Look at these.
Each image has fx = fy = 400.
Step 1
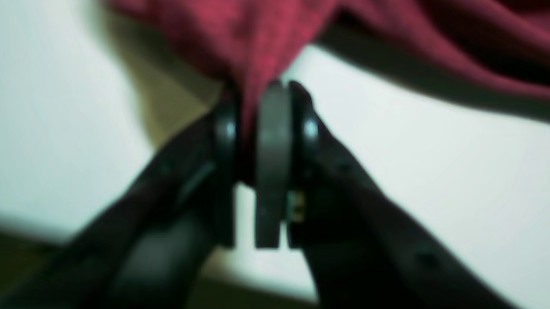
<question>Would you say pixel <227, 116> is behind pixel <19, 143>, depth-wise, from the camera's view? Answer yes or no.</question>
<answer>no</answer>
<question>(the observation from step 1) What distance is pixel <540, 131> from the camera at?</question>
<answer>163mm</answer>
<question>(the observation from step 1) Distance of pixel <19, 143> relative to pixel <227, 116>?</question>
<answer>104mm</answer>
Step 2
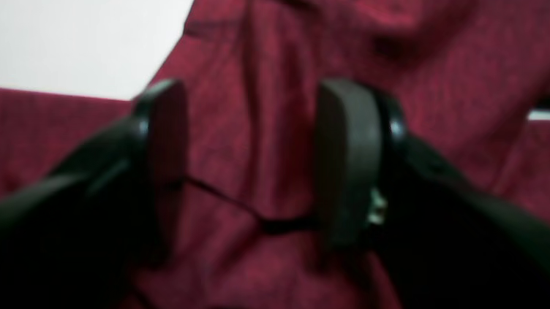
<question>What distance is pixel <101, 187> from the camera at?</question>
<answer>78mm</answer>
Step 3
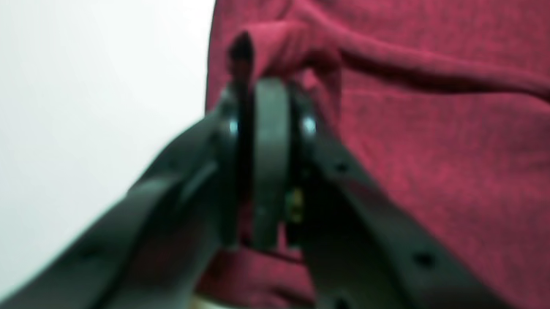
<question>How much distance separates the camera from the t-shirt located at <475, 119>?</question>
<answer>180mm</answer>
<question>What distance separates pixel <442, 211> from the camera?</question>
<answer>173mm</answer>
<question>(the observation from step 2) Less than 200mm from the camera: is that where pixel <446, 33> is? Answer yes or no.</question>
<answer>yes</answer>
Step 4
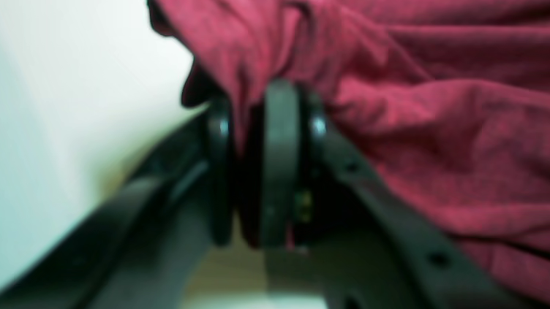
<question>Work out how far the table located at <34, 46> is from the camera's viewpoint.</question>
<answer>194mm</answer>
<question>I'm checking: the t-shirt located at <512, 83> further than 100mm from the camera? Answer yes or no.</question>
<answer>yes</answer>
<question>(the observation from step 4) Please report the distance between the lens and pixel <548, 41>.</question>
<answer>176mm</answer>
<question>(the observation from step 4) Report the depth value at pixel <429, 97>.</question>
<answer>169mm</answer>
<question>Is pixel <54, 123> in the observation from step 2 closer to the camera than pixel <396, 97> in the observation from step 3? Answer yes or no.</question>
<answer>yes</answer>
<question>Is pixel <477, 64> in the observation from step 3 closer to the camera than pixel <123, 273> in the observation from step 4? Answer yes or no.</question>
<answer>no</answer>
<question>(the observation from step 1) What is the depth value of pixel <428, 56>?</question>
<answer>146mm</answer>
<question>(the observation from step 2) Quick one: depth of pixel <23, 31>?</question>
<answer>143mm</answer>
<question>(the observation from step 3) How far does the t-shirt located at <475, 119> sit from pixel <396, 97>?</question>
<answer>36mm</answer>
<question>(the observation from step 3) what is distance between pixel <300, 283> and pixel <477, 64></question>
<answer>123mm</answer>
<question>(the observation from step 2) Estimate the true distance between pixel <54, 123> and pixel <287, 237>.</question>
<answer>91mm</answer>
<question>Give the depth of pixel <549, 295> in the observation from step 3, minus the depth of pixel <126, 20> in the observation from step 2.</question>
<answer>30mm</answer>
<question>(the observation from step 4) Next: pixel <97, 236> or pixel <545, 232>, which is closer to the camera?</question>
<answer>pixel <97, 236></answer>
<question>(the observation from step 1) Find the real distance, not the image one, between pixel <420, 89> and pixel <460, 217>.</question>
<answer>54mm</answer>
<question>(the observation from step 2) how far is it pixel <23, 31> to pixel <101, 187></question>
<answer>104mm</answer>
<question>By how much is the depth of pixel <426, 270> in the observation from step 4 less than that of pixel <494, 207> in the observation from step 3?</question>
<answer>115mm</answer>
